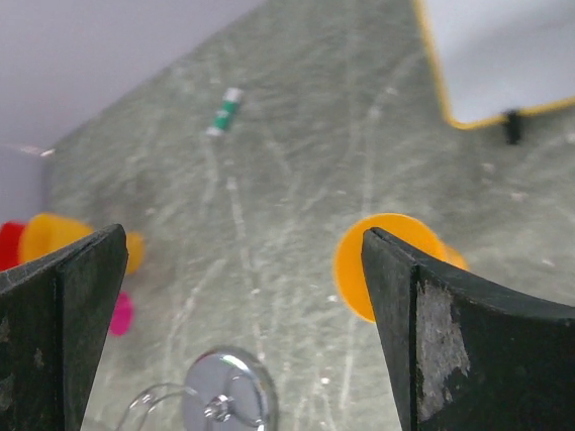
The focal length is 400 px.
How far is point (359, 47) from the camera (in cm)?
53.4
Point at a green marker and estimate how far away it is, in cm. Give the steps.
Location: (232, 98)
Opposite edges: (215, 135), (237, 89)
Size in the image = √((237 − 215)² + (135 − 89)²) = 51 px
Real size ≈ 8.1 cm
Distance from the camera = focal length × real size ÷ size in the image = 400 × 8.1 ÷ 51 = 63.5 cm
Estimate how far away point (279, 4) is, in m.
0.632
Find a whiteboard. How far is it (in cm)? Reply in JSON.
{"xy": [495, 6], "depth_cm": 36.3}
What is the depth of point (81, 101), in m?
0.808
